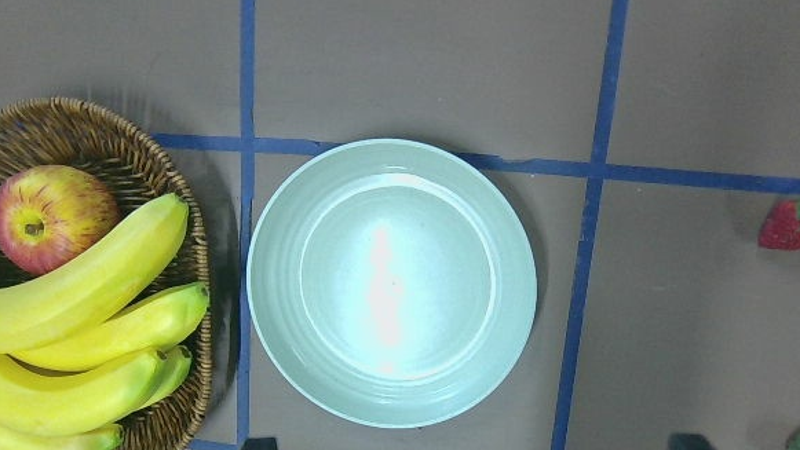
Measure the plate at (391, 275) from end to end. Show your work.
Physical span ≈ 19.5 cm
Opposite edges: (247, 283), (536, 283)
Span in the image = 536 - 247 = 289 px
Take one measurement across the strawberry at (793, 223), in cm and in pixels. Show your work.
Physical span ≈ 3.1 cm
Opposite edges: (793, 198), (793, 249)
Span in the image = 249 - 198 = 51 px
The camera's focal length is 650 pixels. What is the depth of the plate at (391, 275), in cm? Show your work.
Depth = focal length · physical span / span in the image = 650 · 19.5 / 289 = 43.9 cm
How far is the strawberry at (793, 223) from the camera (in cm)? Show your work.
Depth = focal length · physical span / span in the image = 650 · 3.1 / 51 = 39.5 cm
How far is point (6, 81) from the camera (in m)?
0.463
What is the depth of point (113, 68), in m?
0.448
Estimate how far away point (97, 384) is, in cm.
41.6
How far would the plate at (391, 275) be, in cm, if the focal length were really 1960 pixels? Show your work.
Depth = focal length · physical span / span in the image = 1960 · 19.5 / 289 = 132.2 cm
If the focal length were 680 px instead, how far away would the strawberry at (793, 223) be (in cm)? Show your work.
Depth = focal length · physical span / span in the image = 680 · 3.1 / 51 = 41.3 cm
